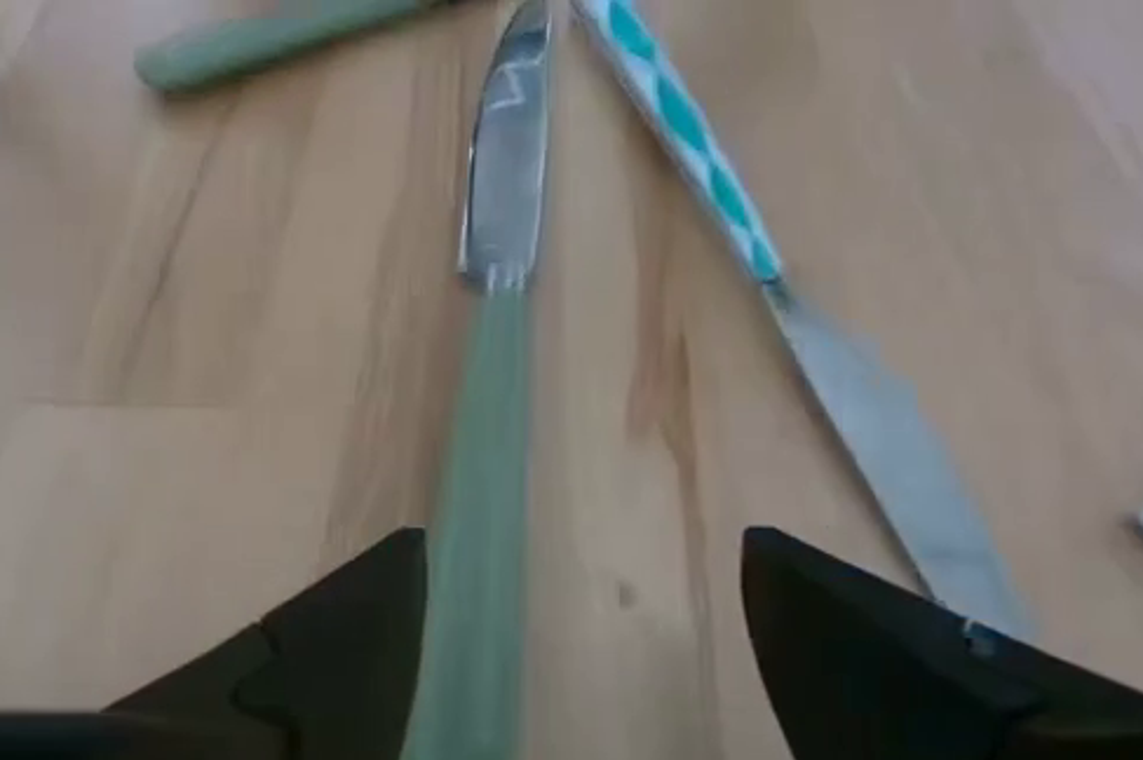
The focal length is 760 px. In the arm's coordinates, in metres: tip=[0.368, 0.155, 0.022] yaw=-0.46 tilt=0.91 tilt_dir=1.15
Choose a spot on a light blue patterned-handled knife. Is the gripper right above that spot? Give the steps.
Light blue patterned-handled knife: at (867, 399)
Where the gripper would land: (575, 618)
Gap right in the picture ≈ 0.062 m
Gap up in the picture ≈ 0.044 m
Picture right, in the arm's axes = (cos(yaw), sin(yaw)) = (cos(-0.46), sin(-0.46)) = (0.896, -0.444)
Picture up, in the arm's axes = (-sin(yaw), cos(yaw)) = (0.444, 0.896)
Move = gap right * picture right + gap up * picture up = 0.062 * (0.896, -0.444) + 0.044 * (0.444, 0.896) = (0.075, 0.012) m
Goal = tip + move = (0.368, 0.155) + (0.075, 0.012) = (0.443, 0.167) m
Distance to move = sqrt(0.075^2 + 0.012^2) = 0.076 m
Lined up (within 0.02 m)? 0.076 >= 0.02, so no
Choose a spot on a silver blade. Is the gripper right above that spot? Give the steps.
Silver blade: at (508, 153)
Where the gripper would land: (575, 618)
Gap right in the picture ≈ -0.012 m
Gap up in the picture ≈ 0.116 m
Picture right, in the arm's axes = (cos(yaw), sin(yaw)) = (cos(-0.46), sin(-0.46)) = (0.896, -0.444)
Picture up, in the arm's axes = (-sin(yaw), cos(yaw)) = (0.444, 0.896)
Move = gap right * picture right + gap up * picture up = -0.012 * (0.896, -0.444) + 0.116 * (0.444, 0.896) = (0.041, 0.109) m
Goal = tip + move = (0.368, 0.155) + (0.041, 0.109) = (0.409, 0.264) m
Distance to move = sqrt(0.041^2 + 0.109^2) = 0.116 m
Lined up (within 0.02 m)? 0.116 >= 0.02, so no
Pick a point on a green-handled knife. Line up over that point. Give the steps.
Green-handled knife: at (465, 714)
Where the gripper would land: (575, 618)
Gap right in the picture ≈ -0.018 m
Gap up in the picture ≈ -0.018 m
Picture right, in the arm's axes = (cos(yaw), sin(yaw)) = (cos(-0.46), sin(-0.46)) = (0.896, -0.444)
Picture up, in the arm's axes = (-sin(yaw), cos(yaw)) = (0.444, 0.896)
Move = gap right * picture right + gap up * picture up = -0.018 * (0.896, -0.444) + (-0.018) * (0.444, 0.896) = (-0.024, -0.008) m
Goal = tip + move = (0.368, 0.155) + (-0.024, -0.008) = (0.344, 0.147) m
Distance to move = sqrt((-0.024)^2 + (-0.008)^2) = 0.025 m
Already lined up (within 0.02 m)? 0.025 >= 0.02, so no
